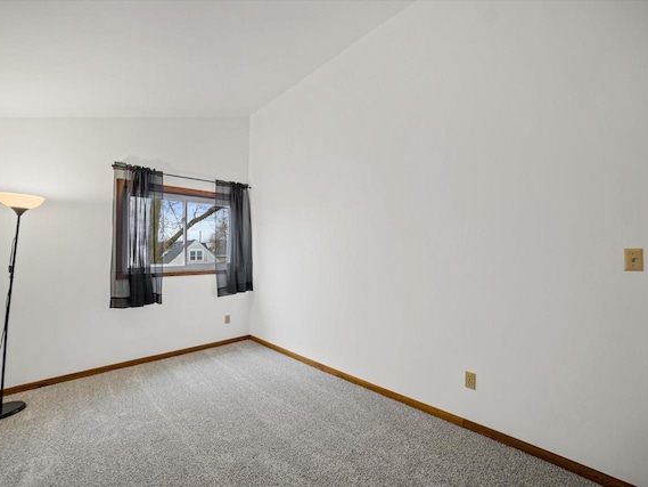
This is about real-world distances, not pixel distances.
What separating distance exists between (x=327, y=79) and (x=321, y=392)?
3.02 meters

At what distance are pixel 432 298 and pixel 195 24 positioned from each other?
2.60 meters

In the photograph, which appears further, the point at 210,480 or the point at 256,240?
the point at 256,240

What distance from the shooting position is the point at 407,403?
2.43 meters

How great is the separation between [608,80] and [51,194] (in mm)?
4188

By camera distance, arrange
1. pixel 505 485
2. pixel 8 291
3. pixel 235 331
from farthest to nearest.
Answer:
pixel 235 331 → pixel 8 291 → pixel 505 485

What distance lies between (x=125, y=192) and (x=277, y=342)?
2327 mm

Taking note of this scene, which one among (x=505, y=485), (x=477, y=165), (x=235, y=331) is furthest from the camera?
(x=235, y=331)

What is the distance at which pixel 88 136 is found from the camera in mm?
3040

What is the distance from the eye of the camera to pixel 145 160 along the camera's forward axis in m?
3.37

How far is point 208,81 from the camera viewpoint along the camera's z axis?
3.02m

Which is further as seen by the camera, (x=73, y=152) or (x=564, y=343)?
(x=73, y=152)

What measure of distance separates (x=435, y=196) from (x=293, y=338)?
225cm

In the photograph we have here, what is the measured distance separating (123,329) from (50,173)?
5.32 feet

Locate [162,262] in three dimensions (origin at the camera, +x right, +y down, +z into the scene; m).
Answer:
(-1.77, 0.21, 3.43)

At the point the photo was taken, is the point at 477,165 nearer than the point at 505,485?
No

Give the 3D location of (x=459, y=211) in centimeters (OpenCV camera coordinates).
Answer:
(95, -22, 214)

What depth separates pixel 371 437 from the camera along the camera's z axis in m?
2.01

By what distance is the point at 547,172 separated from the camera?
177cm

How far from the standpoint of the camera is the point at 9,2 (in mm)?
1577

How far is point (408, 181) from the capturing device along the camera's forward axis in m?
2.45

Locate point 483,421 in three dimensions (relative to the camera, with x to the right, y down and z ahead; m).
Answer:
(1.06, 1.18, 2.02)

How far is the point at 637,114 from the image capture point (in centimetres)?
149
